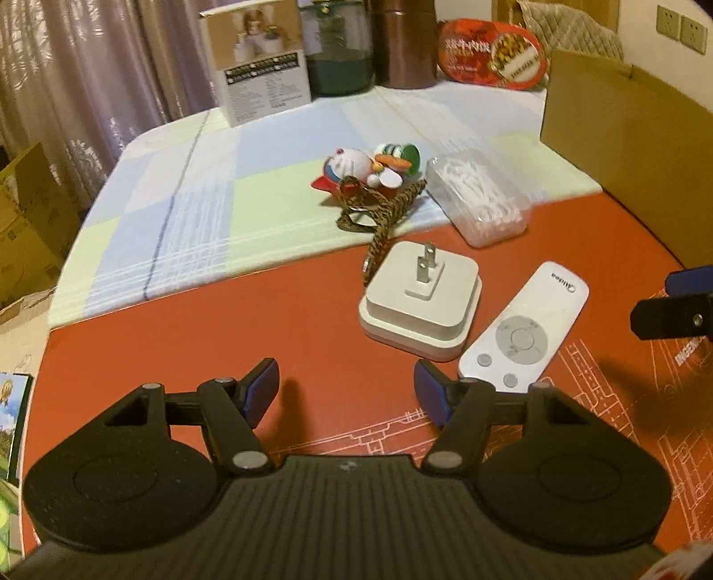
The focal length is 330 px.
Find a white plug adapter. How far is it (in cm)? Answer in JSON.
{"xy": [419, 303], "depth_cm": 17.3}
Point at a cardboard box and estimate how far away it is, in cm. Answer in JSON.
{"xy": [253, 39], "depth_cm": 35.0}
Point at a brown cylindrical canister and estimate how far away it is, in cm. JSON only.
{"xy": [404, 29], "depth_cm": 40.4}
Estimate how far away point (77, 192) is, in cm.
117.3
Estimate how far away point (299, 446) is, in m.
0.15
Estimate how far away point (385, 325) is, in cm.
18.0
